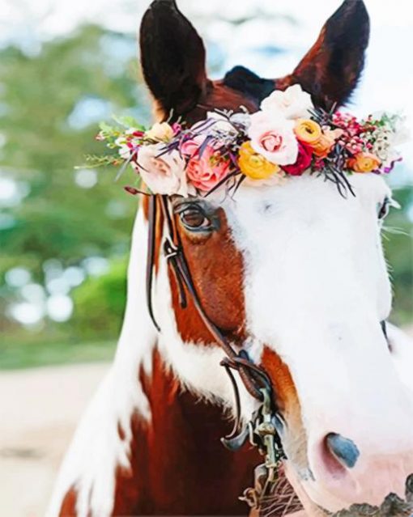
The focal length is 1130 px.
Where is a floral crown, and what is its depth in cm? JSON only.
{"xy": [255, 146], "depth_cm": 128.5}
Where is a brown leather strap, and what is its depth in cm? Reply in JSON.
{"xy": [212, 328], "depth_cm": 131.1}
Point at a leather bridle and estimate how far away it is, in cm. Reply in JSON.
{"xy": [232, 362], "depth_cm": 129.4}
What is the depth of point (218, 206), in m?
1.294
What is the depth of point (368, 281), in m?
1.237
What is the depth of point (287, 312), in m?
1.213
